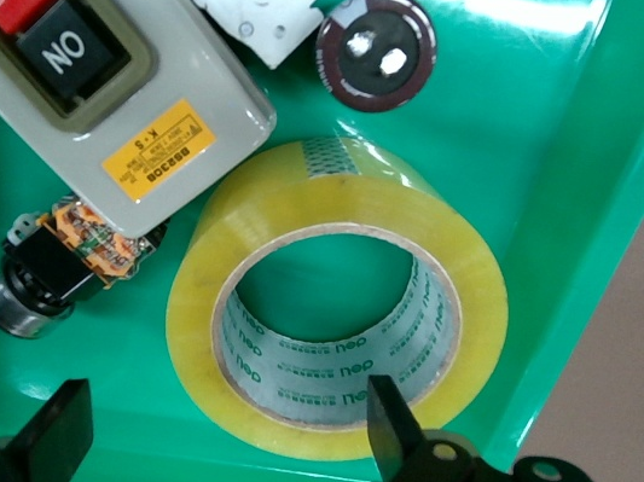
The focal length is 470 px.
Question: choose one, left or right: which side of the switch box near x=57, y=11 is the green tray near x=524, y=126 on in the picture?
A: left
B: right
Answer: B: right

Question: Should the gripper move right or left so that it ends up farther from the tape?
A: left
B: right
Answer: A: left

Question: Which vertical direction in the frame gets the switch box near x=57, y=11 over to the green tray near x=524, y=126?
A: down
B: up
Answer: A: down

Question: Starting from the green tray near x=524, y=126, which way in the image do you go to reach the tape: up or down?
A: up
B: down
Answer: B: down

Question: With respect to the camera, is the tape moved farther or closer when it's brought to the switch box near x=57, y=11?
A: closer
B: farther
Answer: A: closer

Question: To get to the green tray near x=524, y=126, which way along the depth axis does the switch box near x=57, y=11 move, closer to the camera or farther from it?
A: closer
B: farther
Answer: B: farther

